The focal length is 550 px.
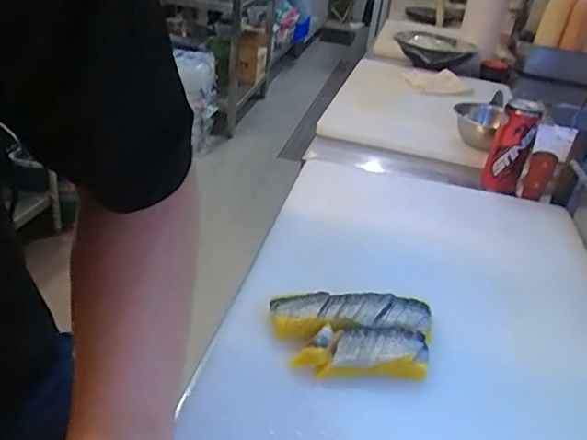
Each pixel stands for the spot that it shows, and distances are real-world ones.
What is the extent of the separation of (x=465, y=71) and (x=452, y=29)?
2.949 feet

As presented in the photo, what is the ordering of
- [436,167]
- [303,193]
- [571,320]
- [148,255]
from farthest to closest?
[436,167] → [303,193] → [571,320] → [148,255]

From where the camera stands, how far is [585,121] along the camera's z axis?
3.366 feet

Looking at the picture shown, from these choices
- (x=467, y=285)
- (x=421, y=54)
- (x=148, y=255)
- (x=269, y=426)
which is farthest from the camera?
(x=421, y=54)

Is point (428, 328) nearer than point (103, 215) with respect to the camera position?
No

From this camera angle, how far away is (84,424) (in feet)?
1.020

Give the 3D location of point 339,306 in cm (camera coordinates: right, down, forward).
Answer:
(4.6, 8.6, 54.2)

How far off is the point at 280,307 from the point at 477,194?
0.465 m

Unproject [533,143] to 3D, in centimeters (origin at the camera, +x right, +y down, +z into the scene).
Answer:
(41.7, -13.4, 95.3)

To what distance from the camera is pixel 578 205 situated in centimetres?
82.4

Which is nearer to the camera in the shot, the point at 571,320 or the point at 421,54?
the point at 571,320

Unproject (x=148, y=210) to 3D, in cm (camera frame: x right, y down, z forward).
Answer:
(-9.6, -0.6, 36.2)

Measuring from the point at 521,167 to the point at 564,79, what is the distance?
1.434 meters

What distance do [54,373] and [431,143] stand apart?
0.939 meters

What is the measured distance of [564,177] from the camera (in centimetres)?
85.3

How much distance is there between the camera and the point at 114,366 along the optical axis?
0.323 metres

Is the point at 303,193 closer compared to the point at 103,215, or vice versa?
the point at 103,215

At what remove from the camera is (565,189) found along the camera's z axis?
2.746 ft

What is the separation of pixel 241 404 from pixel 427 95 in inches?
41.60

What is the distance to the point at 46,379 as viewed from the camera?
51.6cm

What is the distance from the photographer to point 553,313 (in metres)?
0.617

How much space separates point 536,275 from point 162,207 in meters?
0.492

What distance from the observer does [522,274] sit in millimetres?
676
